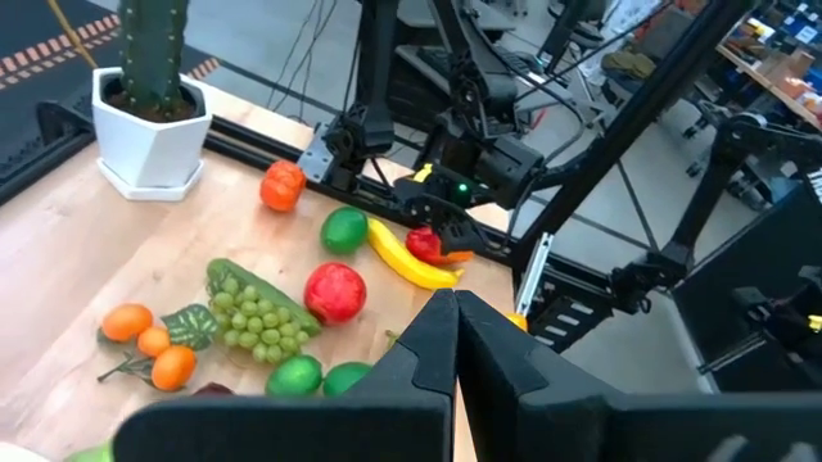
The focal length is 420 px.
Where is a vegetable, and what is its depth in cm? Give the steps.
Position in the image: (335, 286)
Opposite edges: (313, 272), (356, 315)
Apparent size = √((356 - 313)² + (315 - 272)²) = 61 px
Real size ≈ 8.0 cm
Depth = focal length × real size / apparent size = 420 × 8.0 / 61 = 55.1 cm
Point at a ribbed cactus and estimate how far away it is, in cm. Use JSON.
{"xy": [152, 18], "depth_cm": 43.8}
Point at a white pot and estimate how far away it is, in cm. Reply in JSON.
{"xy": [149, 162], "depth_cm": 53.3}
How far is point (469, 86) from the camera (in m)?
0.480
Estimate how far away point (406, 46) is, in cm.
116.8
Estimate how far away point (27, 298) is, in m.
0.444
